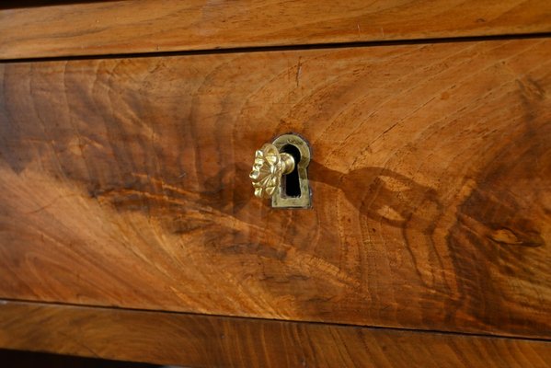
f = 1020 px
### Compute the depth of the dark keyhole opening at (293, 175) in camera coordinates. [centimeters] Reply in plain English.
That's 44.5 cm.

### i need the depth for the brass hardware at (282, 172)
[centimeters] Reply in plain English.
Close to 43.1 cm.

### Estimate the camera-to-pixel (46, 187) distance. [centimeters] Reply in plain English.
Depth: 47.7 cm.

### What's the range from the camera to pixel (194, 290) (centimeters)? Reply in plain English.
I'd say 46.2 cm.

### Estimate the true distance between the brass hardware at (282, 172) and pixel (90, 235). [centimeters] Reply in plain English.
About 10.2 cm.

